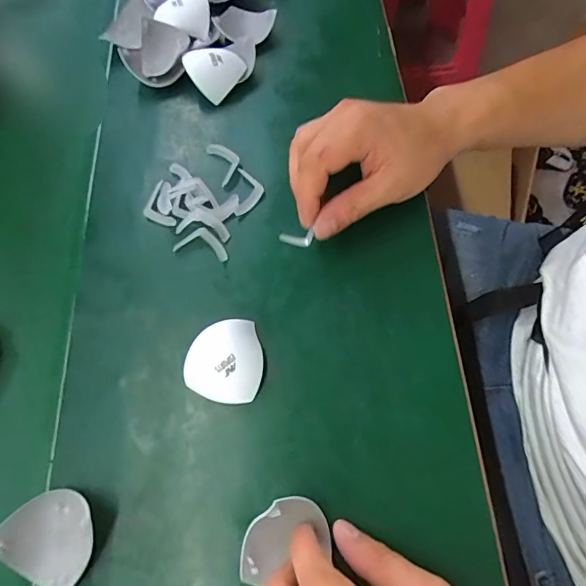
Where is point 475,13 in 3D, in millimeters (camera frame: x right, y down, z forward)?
(419, -641, 968)

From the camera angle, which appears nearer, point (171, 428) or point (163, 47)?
point (171, 428)

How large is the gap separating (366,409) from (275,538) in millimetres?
102

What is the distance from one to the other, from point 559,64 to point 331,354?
12.24 inches

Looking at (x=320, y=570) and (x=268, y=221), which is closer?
(x=320, y=570)

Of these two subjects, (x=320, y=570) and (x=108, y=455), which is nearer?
(x=320, y=570)

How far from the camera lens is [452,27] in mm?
1325

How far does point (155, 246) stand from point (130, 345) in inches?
3.30

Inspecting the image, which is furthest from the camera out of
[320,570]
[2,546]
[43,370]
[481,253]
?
[481,253]

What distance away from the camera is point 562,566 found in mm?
380

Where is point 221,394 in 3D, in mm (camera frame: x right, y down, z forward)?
(-51, 72, 319)

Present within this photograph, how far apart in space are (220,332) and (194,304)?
1.95 inches

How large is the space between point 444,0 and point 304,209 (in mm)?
1344

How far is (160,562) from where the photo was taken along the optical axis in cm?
29.7

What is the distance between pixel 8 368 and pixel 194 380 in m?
0.161

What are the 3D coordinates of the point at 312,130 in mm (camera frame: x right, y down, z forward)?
(15, -128, 339)

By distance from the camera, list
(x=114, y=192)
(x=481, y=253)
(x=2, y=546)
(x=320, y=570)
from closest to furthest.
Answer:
1. (x=320, y=570)
2. (x=2, y=546)
3. (x=114, y=192)
4. (x=481, y=253)

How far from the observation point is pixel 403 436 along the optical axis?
31.9 cm

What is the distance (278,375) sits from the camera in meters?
0.331

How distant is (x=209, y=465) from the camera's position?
12.42 inches

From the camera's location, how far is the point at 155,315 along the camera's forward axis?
1.167 ft

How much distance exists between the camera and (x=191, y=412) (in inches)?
12.87

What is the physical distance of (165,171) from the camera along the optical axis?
0.401 meters
